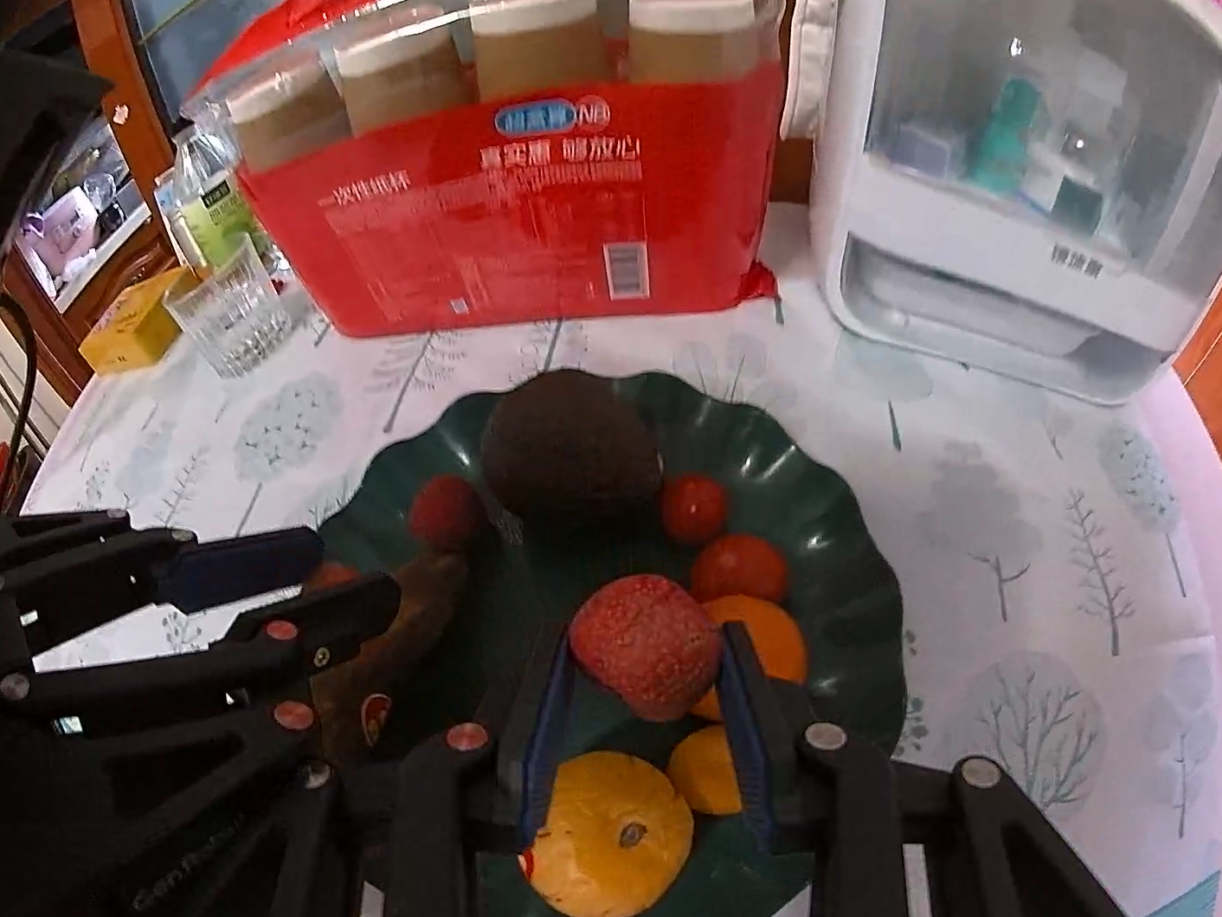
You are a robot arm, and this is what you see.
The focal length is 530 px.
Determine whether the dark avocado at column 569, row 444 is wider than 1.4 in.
Yep.
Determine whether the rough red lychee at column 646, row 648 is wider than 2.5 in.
Nope.
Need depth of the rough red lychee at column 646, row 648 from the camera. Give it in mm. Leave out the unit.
100
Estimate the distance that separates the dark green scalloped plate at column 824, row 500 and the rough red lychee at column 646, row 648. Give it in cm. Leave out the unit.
12.9
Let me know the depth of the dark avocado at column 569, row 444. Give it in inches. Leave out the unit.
7.3
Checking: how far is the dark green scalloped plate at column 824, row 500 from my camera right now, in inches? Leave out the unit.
8.0
